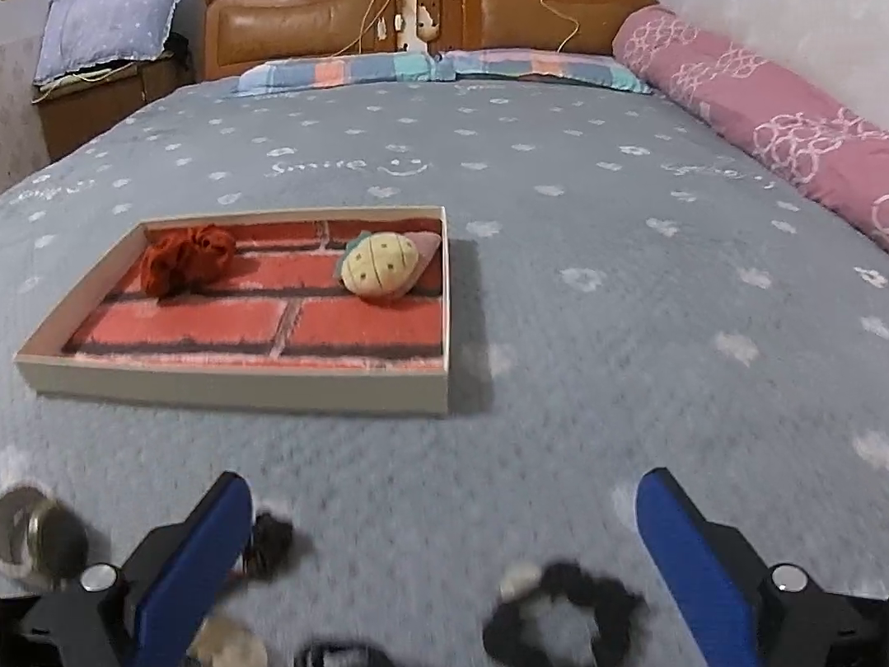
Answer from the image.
Input: How much jaw opening does the pineapple plush clip at 381,268 require (cm)?
Output: 7.2 cm
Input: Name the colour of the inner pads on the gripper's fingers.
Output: Blue
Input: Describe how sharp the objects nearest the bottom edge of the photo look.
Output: The objects near the bottom edge look blurry.
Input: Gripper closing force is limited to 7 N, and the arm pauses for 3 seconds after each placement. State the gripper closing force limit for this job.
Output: The gripper closing force is limited to 7 N.
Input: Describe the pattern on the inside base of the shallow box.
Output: It has a brick-wall pattern with dark and pale lines between the bricks.
